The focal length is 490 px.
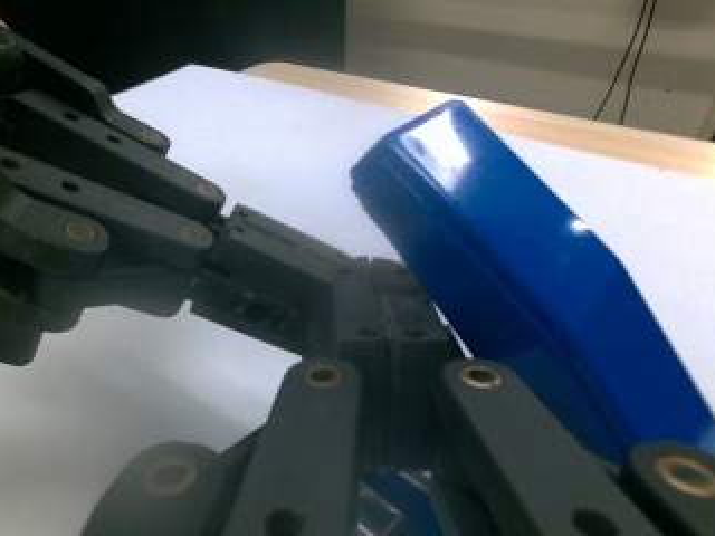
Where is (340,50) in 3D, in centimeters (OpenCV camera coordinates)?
(-4.1, -51.7, 114.7)

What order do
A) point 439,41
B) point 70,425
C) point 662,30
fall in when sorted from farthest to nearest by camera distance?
point 439,41, point 662,30, point 70,425

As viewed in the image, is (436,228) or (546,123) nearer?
(436,228)

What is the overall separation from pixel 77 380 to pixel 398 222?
145 mm

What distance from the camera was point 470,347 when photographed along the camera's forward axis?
87mm

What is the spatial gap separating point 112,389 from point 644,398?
15.8cm

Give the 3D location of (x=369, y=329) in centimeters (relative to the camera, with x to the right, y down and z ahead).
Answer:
(0.2, 1.0, 7.9)

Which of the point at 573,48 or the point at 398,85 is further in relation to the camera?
the point at 573,48

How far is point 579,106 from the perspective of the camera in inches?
49.21

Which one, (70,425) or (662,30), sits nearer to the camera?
(70,425)

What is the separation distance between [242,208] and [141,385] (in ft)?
0.297

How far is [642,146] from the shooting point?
33.5cm

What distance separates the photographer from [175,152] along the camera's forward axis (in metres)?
0.309

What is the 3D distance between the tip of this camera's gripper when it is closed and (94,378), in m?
0.117

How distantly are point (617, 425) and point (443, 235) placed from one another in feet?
0.131

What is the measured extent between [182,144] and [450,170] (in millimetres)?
279

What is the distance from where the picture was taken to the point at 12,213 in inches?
2.92

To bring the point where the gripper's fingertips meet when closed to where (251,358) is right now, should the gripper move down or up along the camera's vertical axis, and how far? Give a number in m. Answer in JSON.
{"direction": "down", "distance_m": 0.026}

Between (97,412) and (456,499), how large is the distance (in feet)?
0.445

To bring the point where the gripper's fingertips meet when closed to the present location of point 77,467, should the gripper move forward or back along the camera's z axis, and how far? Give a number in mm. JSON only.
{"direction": "forward", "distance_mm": 30}

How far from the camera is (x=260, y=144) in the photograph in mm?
312

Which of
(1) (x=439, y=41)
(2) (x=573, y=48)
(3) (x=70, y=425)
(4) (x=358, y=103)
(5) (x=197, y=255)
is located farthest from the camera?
(1) (x=439, y=41)

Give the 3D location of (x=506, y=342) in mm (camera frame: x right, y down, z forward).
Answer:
(24, 12, 82)

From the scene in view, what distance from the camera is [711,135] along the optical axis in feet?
3.850

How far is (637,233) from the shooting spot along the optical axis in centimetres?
22.5

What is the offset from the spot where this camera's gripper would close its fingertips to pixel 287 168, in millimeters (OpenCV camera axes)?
(-43, -65, 171)

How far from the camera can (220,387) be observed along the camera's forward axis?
6.49 inches
